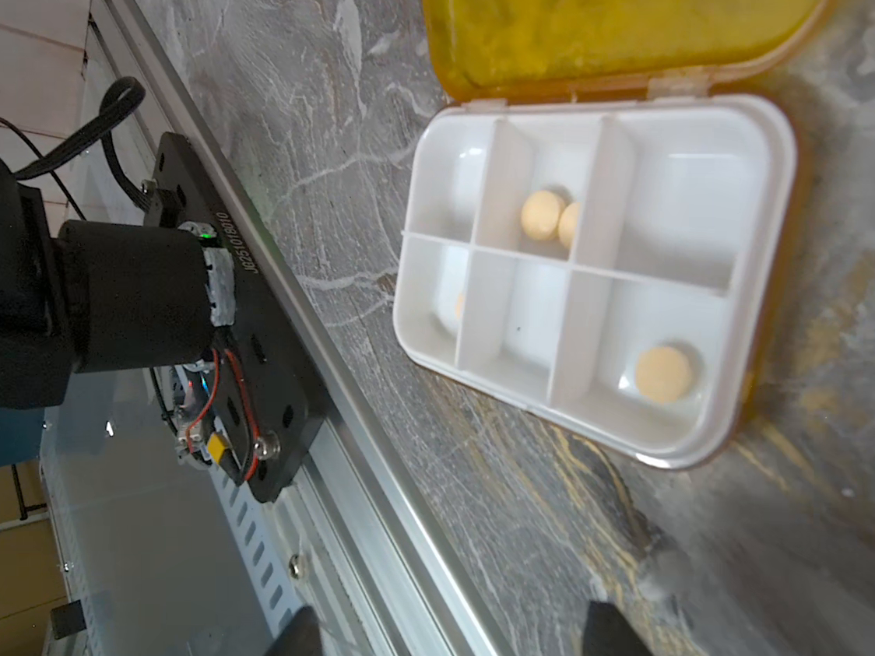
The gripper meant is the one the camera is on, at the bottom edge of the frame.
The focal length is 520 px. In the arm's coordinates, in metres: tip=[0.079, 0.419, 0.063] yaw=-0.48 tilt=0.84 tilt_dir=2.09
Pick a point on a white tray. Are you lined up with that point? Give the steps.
White tray: at (679, 172)
Going straight down, the gripper lands at: (598, 548)
Gap right in the picture: about 0.023 m
Gap up in the picture: about 0.081 m
Picture right, in the arm's axes = (cos(yaw), sin(yaw)) = (cos(-0.48), sin(-0.48)) = (0.887, -0.462)
Picture up, in the arm's axes = (-sin(yaw), cos(yaw)) = (0.462, 0.887)
Move = gap right * picture right + gap up * picture up = 0.023 * (0.887, -0.462) + 0.081 * (0.462, 0.887) = (0.058, 0.061) m
Target = tip + move = (0.079, 0.419) + (0.058, 0.061) = (0.137, 0.480) m
Length of the move = sqrt(0.058^2 + 0.061^2) = 0.084 m
Lined up (within 0.02 m)? 0.084 >= 0.02, so no
